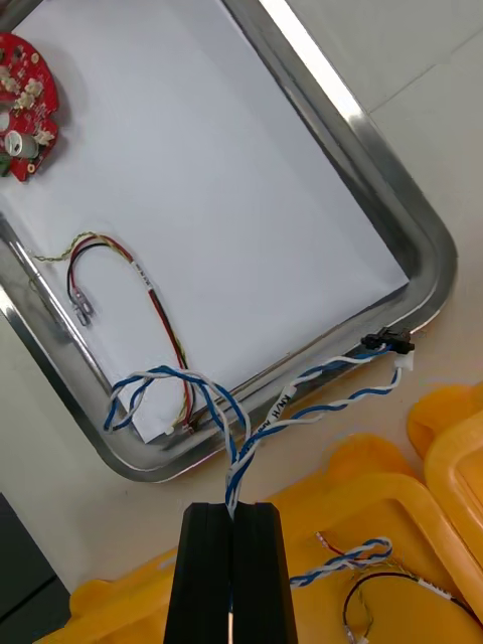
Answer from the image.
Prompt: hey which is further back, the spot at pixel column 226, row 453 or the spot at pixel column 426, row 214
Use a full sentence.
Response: Between the spot at pixel column 426, row 214 and the spot at pixel column 226, row 453, the one that lies farther from the camera is the spot at pixel column 226, row 453.

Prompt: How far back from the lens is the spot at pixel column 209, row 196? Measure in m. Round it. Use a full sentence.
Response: The spot at pixel column 209, row 196 lies at roughly 0.26 m from the camera.

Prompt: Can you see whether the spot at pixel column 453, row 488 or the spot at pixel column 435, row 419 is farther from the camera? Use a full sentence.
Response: Of the spot at pixel column 453, row 488 and the spot at pixel column 435, row 419, the camera is farther from the spot at pixel column 435, row 419.

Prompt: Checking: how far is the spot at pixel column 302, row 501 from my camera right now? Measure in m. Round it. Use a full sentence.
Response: The spot at pixel column 302, row 501 has a depth from the camera of 0.22 m.

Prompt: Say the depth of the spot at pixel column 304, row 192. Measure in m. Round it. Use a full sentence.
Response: The spot at pixel column 304, row 192 appears at a camera distance of 0.25 m.

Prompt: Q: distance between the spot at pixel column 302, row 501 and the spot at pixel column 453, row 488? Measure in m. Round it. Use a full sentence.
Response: The distance from the spot at pixel column 302, row 501 to the spot at pixel column 453, row 488 is 0.08 m.

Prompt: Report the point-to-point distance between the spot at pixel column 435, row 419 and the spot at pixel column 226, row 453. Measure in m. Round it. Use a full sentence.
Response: A straight line from the spot at pixel column 435, row 419 to the spot at pixel column 226, row 453 would be 0.14 m long.

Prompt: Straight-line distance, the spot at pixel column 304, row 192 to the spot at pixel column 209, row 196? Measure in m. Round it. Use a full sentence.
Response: The spot at pixel column 304, row 192 and the spot at pixel column 209, row 196 are 0.06 m apart.

